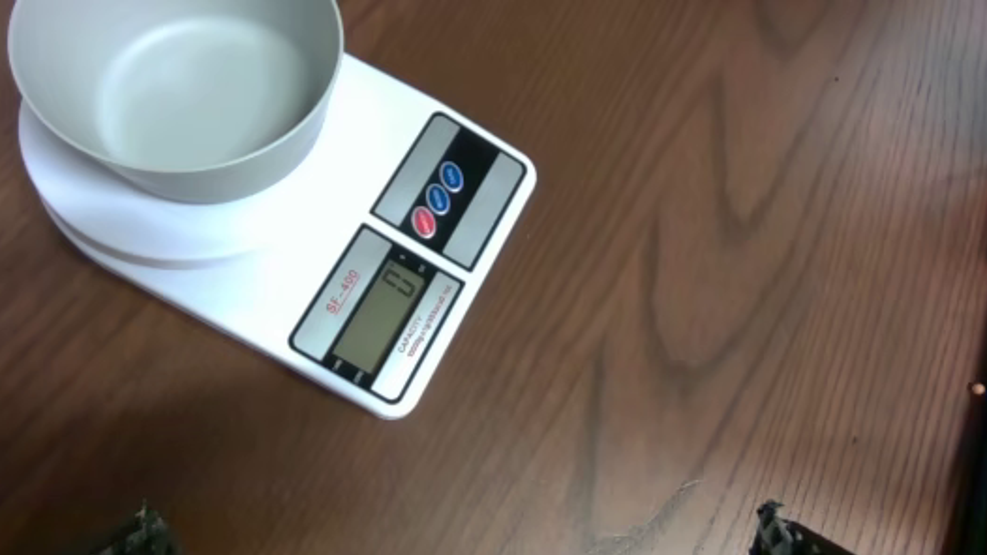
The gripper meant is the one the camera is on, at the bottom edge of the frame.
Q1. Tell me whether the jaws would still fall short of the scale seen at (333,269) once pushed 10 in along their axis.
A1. No.

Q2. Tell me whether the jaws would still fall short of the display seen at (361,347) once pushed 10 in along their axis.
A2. No.

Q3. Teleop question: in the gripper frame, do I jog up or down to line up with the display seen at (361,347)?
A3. The gripper should go down.

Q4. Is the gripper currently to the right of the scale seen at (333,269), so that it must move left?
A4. Yes.

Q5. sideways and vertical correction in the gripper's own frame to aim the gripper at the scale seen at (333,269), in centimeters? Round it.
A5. It's 6 cm to the left and 2 cm down in the gripper's frame.

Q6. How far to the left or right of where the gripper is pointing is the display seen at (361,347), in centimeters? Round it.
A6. Around 5 cm to the left.

